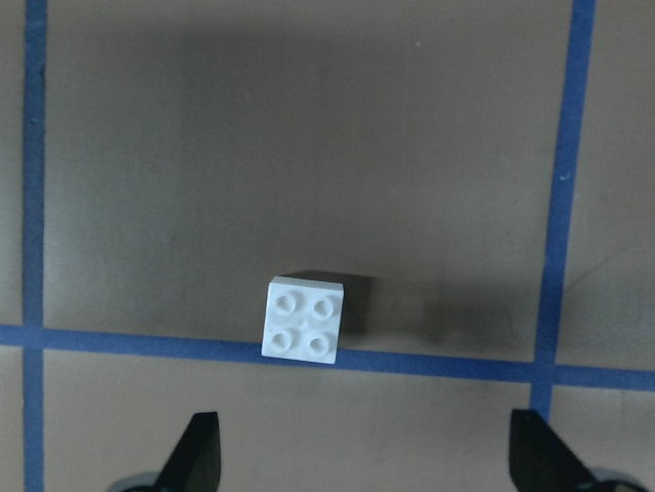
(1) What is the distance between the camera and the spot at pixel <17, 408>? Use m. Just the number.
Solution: 0.226
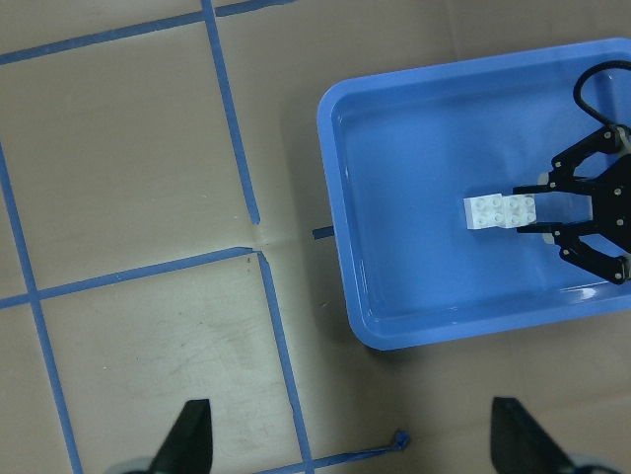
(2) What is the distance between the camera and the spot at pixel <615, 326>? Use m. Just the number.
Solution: 0.486
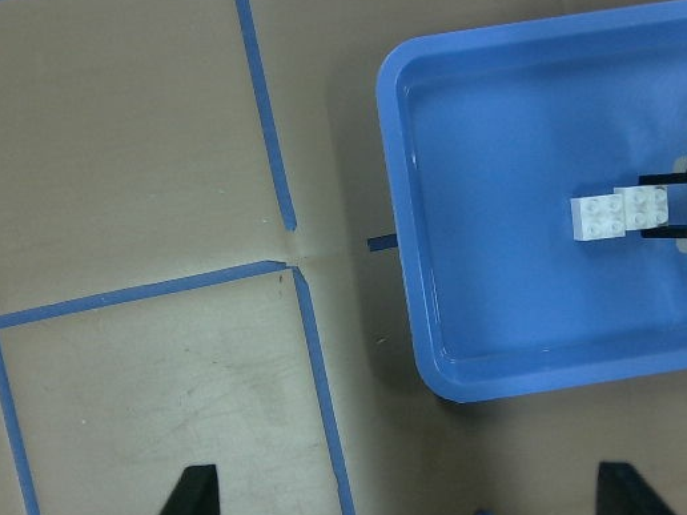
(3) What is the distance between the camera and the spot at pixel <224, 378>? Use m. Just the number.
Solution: 0.483
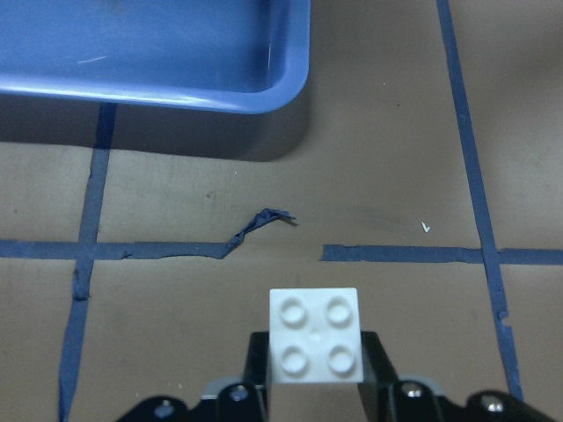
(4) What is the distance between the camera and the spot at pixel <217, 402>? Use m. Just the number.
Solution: 0.110
